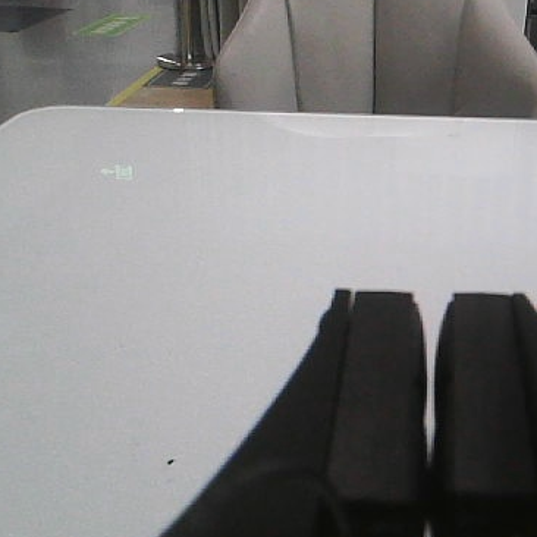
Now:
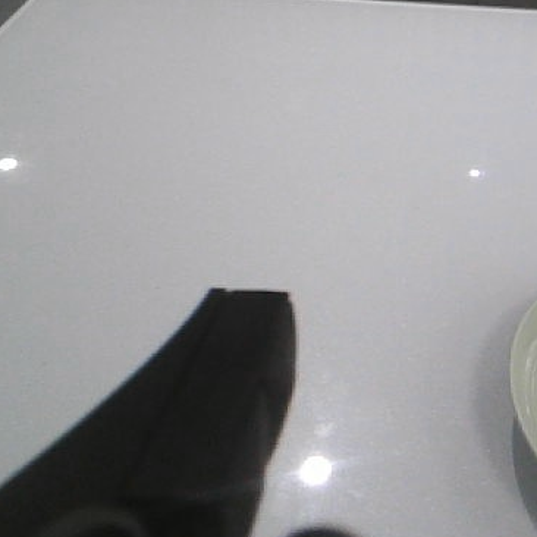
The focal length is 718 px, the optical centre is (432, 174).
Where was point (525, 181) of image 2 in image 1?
[511, 247]
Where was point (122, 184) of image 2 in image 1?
[90, 262]
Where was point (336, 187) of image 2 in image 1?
[316, 258]
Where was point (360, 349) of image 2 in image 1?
hidden
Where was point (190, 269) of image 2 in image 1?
[158, 332]
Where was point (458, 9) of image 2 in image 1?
[432, 119]
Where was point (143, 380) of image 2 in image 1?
on the gripper
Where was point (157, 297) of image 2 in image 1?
[121, 357]
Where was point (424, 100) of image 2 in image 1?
[404, 187]
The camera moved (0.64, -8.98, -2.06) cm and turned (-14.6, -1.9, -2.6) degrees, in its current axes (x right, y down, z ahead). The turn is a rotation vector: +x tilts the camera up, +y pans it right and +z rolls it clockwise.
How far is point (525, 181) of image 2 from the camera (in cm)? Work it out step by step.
Same point in image 1: (511, 247)
Lens distortion: small
Without the rotation = (511, 247) rotated by (14.6, 1.9, 2.6) degrees = (537, 67)
Parallax in y = 67 − 181 = -114 px
Pixels from centre = 67 − 174 = -107 px
Depth = (focal length × move down − pixels from centre × move ahead) / parallax = (718 × (-8.98) − (-107) × (-2.06)) / (-114) = (-6447.64 − 220.42) / (-114) = -6668.06 / (-114) = 58.5 cm
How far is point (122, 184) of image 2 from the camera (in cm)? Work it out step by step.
Same point in image 1: (90, 262)
Lens distortion: small
Without the rotation = (90, 262) rotated by (14.6, 1.9, 2.6) degrees = (118, 63)
Parallax in y = 63 − 184 = -121 px
Pixels from centre = 63 − 174 = -111 px
Depth = (focal length × move down − pixels from centre × move ahead) / parallax = (718 × (-8.98) − (-111) × (-2.06)) / (-121) = (-6447.64 − 228.66) / (-121) = -6676.3 / (-121) = 55.2 cm
